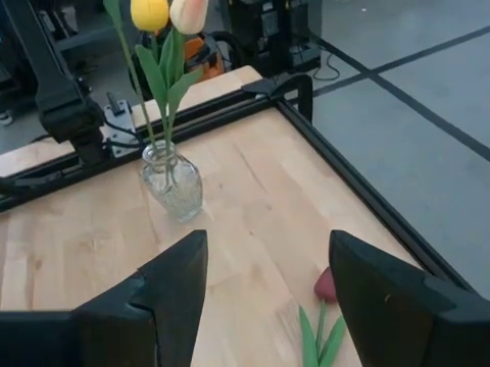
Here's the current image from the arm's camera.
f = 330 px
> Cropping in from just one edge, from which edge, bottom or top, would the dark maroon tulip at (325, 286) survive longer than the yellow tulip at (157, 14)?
top
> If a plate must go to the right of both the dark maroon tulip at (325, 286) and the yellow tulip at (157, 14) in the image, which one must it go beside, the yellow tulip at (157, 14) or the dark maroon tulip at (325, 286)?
the dark maroon tulip
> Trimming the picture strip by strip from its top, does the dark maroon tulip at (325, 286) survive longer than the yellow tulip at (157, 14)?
yes
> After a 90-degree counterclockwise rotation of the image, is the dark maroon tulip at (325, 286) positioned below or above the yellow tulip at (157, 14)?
above
